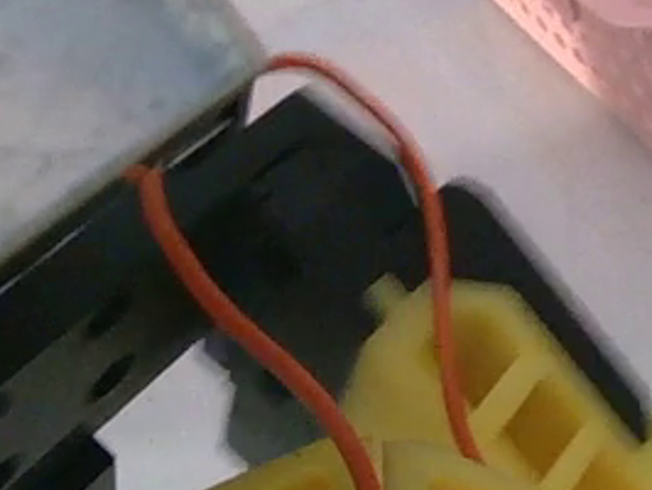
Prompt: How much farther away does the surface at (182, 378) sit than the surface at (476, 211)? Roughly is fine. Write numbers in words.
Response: twenty-three centimetres

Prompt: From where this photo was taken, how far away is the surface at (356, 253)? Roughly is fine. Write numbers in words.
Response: eleven centimetres

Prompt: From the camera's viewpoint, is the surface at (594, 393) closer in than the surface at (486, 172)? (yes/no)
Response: yes

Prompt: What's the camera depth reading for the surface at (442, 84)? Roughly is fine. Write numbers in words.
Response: forty centimetres

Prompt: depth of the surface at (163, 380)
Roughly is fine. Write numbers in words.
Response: thirty-five centimetres

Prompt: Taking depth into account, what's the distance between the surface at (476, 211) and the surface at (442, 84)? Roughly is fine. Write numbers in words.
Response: twenty-nine centimetres

